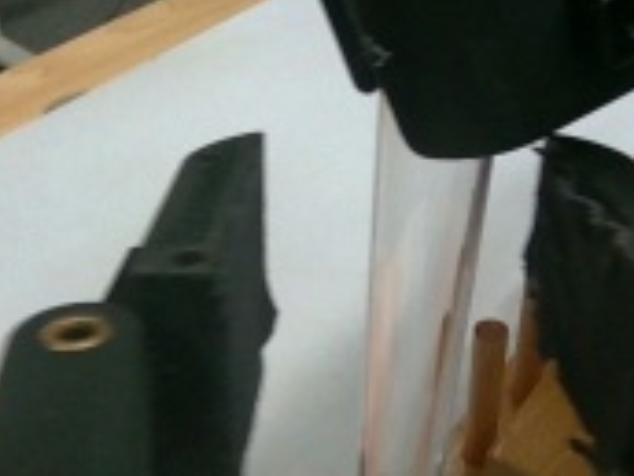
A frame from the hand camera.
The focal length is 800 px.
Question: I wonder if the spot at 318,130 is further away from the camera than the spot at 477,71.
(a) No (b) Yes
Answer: b

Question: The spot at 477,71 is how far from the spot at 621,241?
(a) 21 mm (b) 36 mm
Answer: a

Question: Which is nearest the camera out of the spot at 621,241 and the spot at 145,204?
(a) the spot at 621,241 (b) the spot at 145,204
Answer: a

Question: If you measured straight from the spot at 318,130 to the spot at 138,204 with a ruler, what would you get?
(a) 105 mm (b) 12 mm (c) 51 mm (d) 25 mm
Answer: a

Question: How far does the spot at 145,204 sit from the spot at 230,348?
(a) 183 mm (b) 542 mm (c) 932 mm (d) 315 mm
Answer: d

